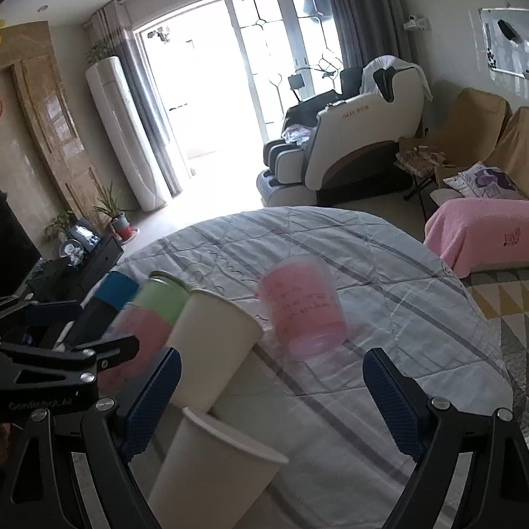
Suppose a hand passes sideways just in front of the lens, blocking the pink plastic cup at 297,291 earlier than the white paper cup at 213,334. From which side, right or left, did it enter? right
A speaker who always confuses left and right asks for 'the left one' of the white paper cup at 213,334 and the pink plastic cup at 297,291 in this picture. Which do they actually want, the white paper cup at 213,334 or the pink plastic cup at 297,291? the pink plastic cup
